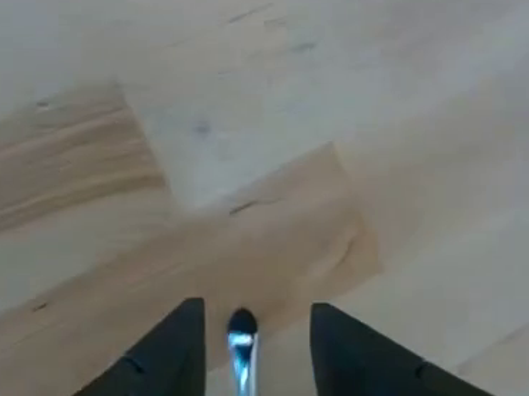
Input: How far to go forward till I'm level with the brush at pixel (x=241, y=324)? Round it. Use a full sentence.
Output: Along where the gripper points, the separation between its tips and the brush at pixel (x=241, y=324) is 2 centimetres.
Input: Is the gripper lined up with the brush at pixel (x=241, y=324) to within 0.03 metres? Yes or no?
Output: Yes.
